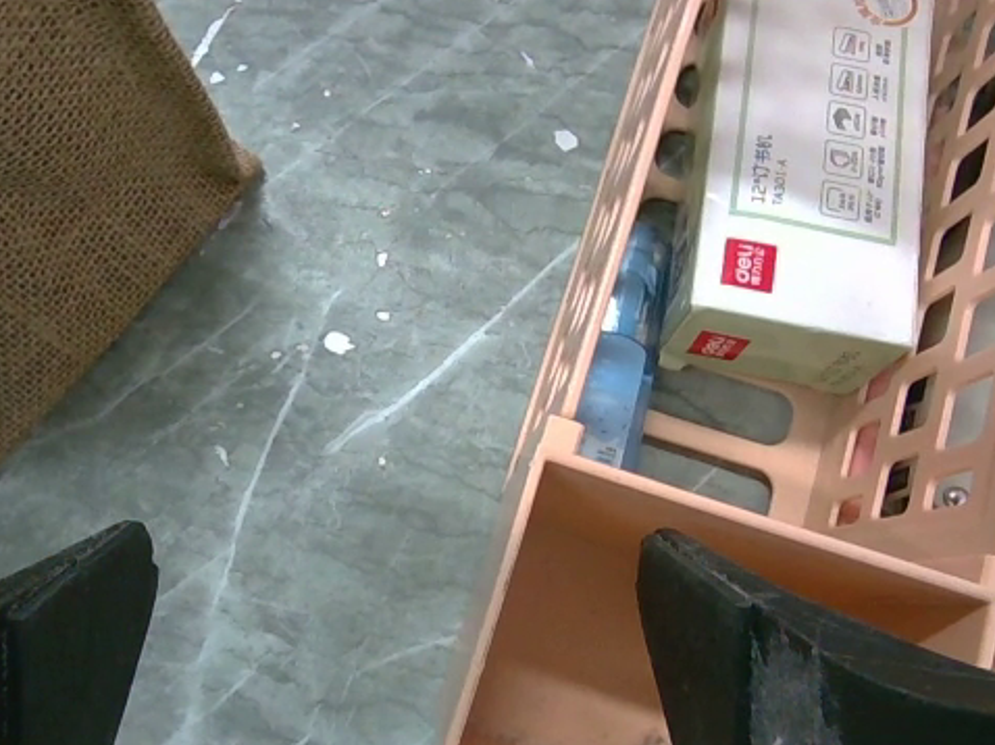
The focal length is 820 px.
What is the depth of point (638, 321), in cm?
22.1
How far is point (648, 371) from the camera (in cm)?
21.9
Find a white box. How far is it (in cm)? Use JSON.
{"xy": [796, 273], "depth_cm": 19.6}
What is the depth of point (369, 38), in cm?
25.9
